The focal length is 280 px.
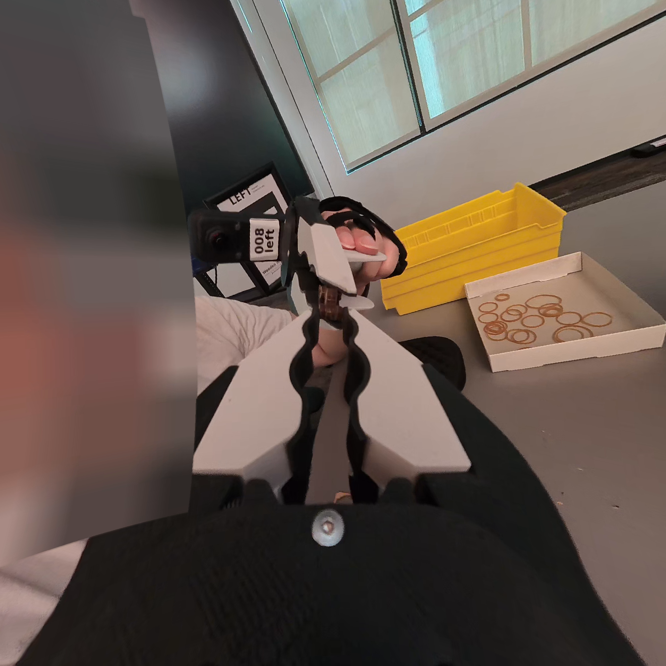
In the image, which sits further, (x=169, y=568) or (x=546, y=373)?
(x=546, y=373)

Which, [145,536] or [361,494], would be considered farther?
[361,494]

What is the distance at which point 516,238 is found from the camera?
0.43m

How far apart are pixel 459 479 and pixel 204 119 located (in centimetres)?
161.9

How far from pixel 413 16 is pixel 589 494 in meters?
2.98

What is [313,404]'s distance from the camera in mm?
644

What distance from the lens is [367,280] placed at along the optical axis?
255 mm

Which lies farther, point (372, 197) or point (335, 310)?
point (372, 197)

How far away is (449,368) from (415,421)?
1.135 feet

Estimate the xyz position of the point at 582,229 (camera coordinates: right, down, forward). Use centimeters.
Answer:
(46.7, -19.4, 52.3)

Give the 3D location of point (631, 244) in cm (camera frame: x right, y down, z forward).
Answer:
(47.1, -13.9, 44.1)

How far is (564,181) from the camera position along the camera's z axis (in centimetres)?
227.4

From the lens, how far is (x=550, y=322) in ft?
1.30

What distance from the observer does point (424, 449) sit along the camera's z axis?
0.221 ft

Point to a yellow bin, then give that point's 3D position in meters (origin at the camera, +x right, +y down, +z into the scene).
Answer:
(475,245), at (0.228, -0.140, 0.446)

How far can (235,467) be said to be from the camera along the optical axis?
6.4 cm

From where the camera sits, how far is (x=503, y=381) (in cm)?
36.1
